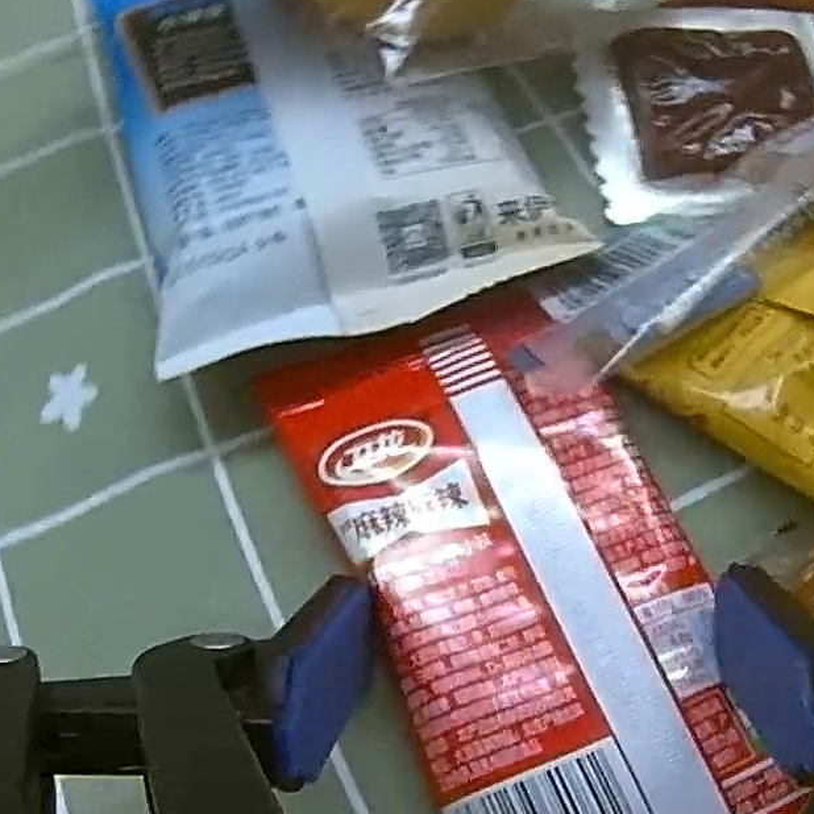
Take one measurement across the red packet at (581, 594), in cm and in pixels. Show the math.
Real size ≈ 5.5 cm
Edges: (397, 674), (690, 547)
Apparent size = sqrt((690 - 397)^2 + (674 - 547)^2) = 319 px
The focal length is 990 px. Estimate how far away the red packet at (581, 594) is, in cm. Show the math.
Distance from the camera = focal length * real size / apparent size = 990 * 5.5 / 319 = 17.1 cm
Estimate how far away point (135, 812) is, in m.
0.15
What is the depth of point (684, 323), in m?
0.19
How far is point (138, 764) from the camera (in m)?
0.09
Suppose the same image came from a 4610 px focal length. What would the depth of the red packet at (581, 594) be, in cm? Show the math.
Distance from the camera = focal length * real size / apparent size = 4610 * 5.5 / 319 = 79.5 cm
